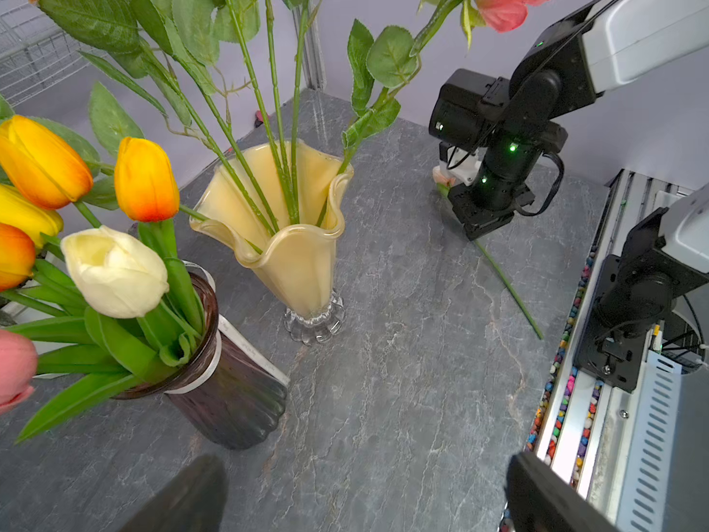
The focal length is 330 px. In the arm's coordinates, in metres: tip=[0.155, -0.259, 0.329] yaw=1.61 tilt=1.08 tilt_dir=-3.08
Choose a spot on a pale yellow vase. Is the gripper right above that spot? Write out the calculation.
Pale yellow vase: pixel (298, 271)
Spot straight below the gripper: (375, 512)
Gap right in the image ≈ -0.066 m
Gap up in the image ≈ 0.176 m
Image right, in the arm's axes = (cos(yaw), sin(yaw)) = (cos(1.61), sin(1.61)) = (-0.039, 0.999)
Image up, in the arm's axes = (-sin(yaw), cos(yaw)) = (-0.999, -0.039)
Move = gap right × image right + gap up × image up = -0.066 × (-0.039, 0.999) + 0.176 × (-0.999, -0.039) = (-0.173, -0.073) m
New position = tip + move = (0.155, -0.259) + (-0.173, -0.073) = (-0.018, -0.332) m
Length of the move = √((-0.173)² + (-0.073)²) = 0.188 m
Lined up (within 0.02 m)? 0.188 ≥ 0.02, so no
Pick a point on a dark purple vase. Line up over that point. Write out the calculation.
Dark purple vase: pixel (233, 400)
Spot straight below the gripper: (375, 512)
Gap right in the image ≈ -0.132 m
Gap up in the image ≈ 0.080 m
Image right, in the arm's axes = (cos(yaw), sin(yaw)) = (cos(1.61), sin(1.61)) = (-0.039, 0.999)
Image up, in the arm's axes = (-sin(yaw), cos(yaw)) = (-0.999, -0.039)
Move = gap right × image right + gap up × image up = -0.132 × (-0.039, 0.999) + 0.080 × (-0.999, -0.039) = (-0.075, -0.135) m
New position = tip + move = (0.155, -0.259) + (-0.075, -0.135) = (0.080, -0.394) m
Length of the move = √((-0.075)² + (-0.135)²) = 0.154 m
Lined up before moving (within 0.02 m)? 0.154 ≥ 0.02, so no
